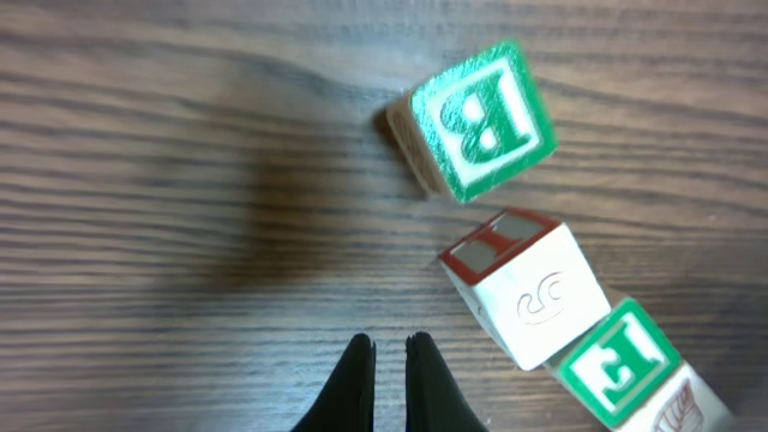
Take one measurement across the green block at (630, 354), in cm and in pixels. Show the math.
True size ≈ 3.0 cm
Edge pixels: (580, 400), (658, 329)
Size in the image = √((658 − 580)² + (400 − 329)²) = 105 px
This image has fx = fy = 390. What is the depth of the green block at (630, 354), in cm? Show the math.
Distance from the camera = focal length × true size ÷ size in the image = 390 × 3.0 ÷ 105 = 11.1 cm
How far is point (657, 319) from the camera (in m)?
0.146
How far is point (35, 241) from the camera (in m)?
0.106
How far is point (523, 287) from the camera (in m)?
0.100
